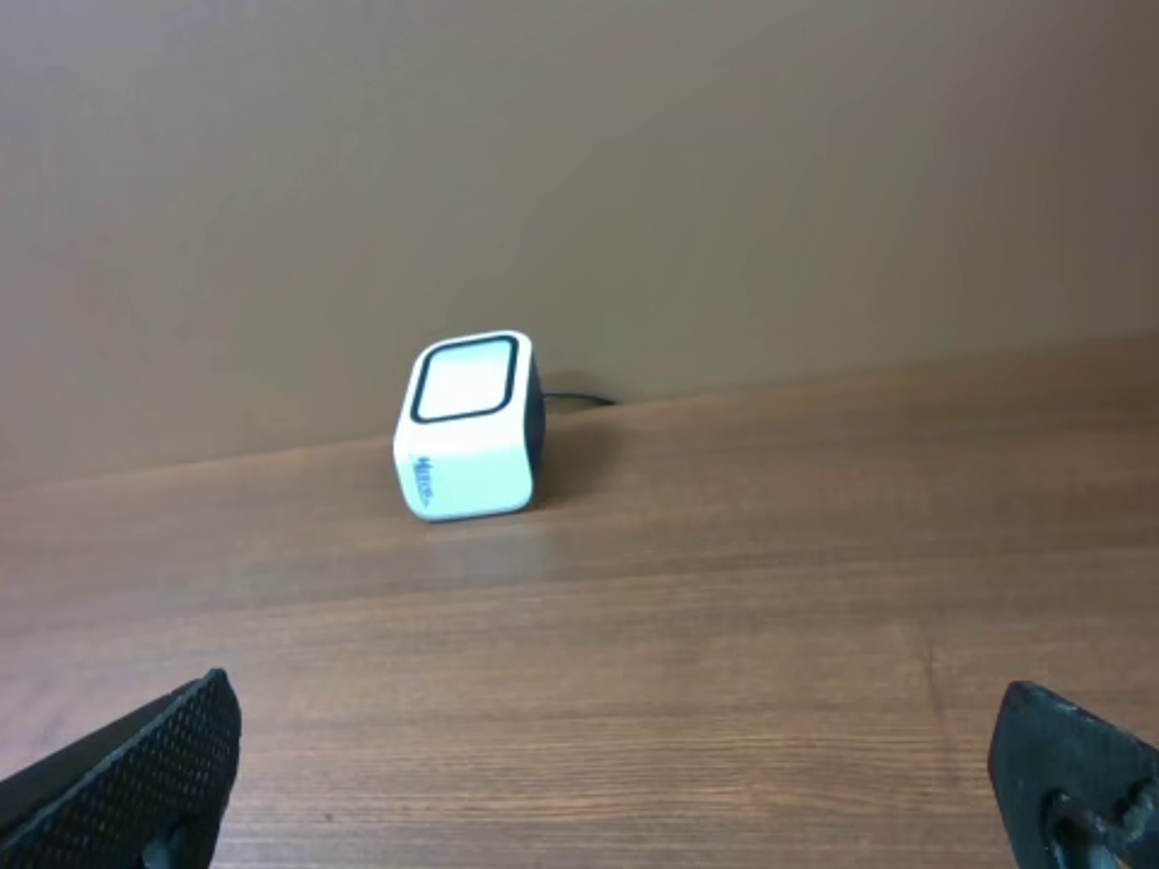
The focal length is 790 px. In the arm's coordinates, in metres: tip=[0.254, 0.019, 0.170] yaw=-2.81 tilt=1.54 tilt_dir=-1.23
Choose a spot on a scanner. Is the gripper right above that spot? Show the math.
Scanner: pixel (464, 428)
Spot straight below the gripper: below the picture
Offset right in the picture ≈ -0.124 m
Offset up in the picture ≈ 0.381 m
Picture right, in the arm's axes = (cos(yaw), sin(yaw)) = (cos(-2.81), sin(-2.81)) = (-0.946, -0.326)
Picture up, in the arm's axes = (-sin(yaw), cos(yaw)) = (0.326, -0.946)
Move = offset right × picture right + offset up × picture up = -0.124 × (-0.946, -0.326) + 0.381 × (0.326, -0.946) = (0.242, -0.320) m
Target = tip + move = (0.254, 0.019) + (0.242, -0.320) = (0.496, -0.301) m
Distance to move = √(0.242² + (-0.320)²) = 0.401 m
Lined up (within 0.02 m)? 0.401 ≥ 0.02, so no
